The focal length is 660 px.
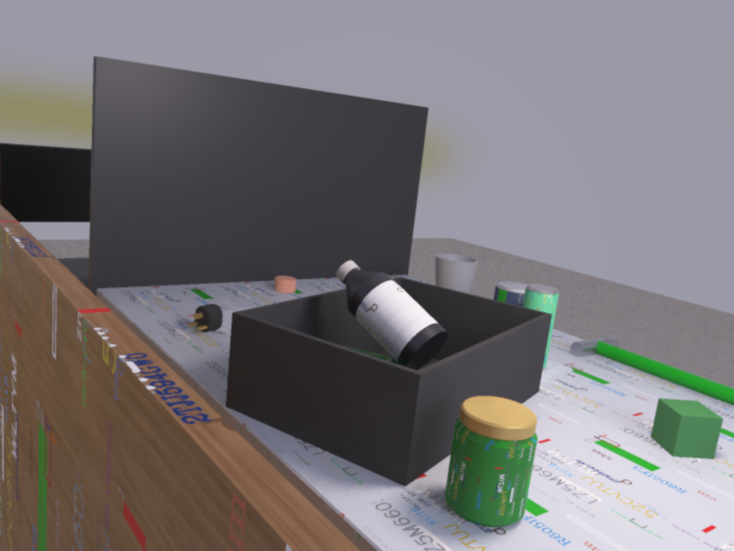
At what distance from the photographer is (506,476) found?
597 millimetres

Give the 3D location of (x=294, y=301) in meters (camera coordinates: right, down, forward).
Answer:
(-0.094, 0.034, 0.865)

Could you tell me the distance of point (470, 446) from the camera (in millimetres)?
603

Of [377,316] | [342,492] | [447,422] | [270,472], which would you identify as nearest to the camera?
[270,472]

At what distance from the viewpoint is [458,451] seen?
0.617m

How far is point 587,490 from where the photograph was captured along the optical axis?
27.61 inches

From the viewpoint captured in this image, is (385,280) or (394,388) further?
(385,280)

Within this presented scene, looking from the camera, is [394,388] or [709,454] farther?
[709,454]

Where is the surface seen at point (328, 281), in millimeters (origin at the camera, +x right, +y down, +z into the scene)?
(-92, 14, 1550)

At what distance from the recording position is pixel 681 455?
31.82 inches

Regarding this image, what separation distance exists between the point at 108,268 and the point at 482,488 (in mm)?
929

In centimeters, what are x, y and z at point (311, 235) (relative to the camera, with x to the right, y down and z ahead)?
(-12.9, -9.3, 153.0)

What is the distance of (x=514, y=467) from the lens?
597 millimetres

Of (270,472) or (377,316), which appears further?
(377,316)

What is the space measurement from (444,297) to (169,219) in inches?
23.95

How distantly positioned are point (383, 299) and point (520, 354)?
0.693 feet

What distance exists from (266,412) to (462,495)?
10.33 inches

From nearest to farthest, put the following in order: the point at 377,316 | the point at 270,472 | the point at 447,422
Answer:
the point at 270,472, the point at 447,422, the point at 377,316

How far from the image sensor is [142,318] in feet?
3.674

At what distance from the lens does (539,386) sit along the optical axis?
0.972 m

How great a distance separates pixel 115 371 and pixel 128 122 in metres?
0.975

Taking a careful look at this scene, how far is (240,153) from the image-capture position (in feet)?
4.530

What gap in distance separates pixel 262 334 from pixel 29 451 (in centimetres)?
26.1
